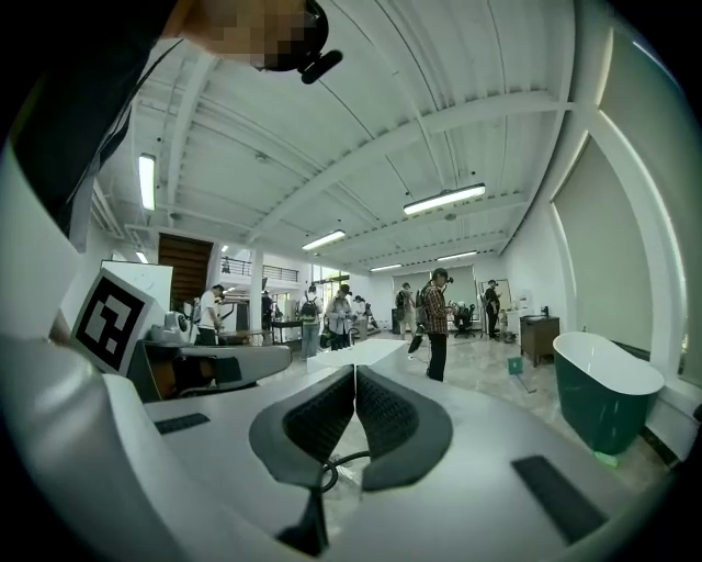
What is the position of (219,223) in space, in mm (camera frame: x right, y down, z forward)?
(-2863, -1339, 2839)

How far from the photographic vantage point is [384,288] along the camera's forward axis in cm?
588.3

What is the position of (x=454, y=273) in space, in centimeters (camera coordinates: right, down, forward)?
(337.7, -42.1, 511.6)

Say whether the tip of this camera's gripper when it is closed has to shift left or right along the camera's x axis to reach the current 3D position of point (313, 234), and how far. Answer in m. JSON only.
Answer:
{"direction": "left", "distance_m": 0.995}

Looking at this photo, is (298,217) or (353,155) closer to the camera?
(353,155)

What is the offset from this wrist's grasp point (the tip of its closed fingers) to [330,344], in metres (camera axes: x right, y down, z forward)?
(-0.417, 0.970, 2.726)

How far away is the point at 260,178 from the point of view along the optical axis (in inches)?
76.54

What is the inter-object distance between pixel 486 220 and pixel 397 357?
3.591 metres

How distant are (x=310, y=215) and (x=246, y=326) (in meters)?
3.138

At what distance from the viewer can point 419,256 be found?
4998mm

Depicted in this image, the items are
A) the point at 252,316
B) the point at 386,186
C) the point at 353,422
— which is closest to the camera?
the point at 353,422

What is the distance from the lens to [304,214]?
9.826 feet

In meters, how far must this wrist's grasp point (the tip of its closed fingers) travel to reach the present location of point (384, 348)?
2.435

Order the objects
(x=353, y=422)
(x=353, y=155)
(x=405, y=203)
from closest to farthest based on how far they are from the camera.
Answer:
(x=353, y=422), (x=353, y=155), (x=405, y=203)

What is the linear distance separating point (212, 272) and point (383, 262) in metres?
5.056

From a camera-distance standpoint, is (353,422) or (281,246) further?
(281,246)

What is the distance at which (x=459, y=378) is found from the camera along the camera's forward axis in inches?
85.68

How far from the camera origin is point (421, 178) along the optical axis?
206.5cm

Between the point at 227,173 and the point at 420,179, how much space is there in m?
2.764

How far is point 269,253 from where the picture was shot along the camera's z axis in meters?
4.022

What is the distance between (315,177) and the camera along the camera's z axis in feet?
6.694

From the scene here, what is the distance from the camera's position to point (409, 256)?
16.926 ft

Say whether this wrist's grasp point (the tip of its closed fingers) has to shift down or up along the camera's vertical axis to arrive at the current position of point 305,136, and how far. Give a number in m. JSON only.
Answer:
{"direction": "up", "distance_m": 1.696}

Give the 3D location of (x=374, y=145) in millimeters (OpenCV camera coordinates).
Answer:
(218, -1544, 1494)

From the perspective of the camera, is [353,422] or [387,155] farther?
[387,155]

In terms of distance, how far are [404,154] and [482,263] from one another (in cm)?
477.7

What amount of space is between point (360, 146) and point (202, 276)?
185.84 inches
